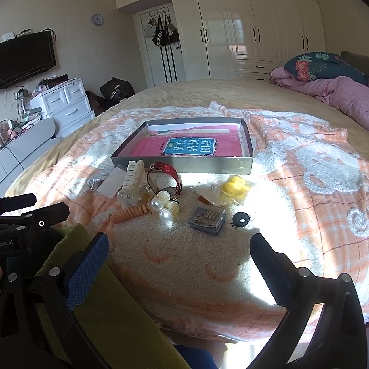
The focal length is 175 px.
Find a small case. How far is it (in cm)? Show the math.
Position in the image: (206, 221)
Edges: (191, 212), (224, 223)
Size in pixels = √((224 − 191)² + (223 − 212)²) = 35 px
True size ≈ 4.8 cm
Distance from the camera = focal length × true size / size in pixels = 175 × 4.8 / 35 = 24.0 cm
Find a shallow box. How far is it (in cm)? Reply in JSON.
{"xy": [181, 166], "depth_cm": 34.1}
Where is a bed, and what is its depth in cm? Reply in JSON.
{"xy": [323, 216], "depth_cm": 19.7}
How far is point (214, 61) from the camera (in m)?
2.139
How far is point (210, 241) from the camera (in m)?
0.220
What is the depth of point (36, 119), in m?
1.041
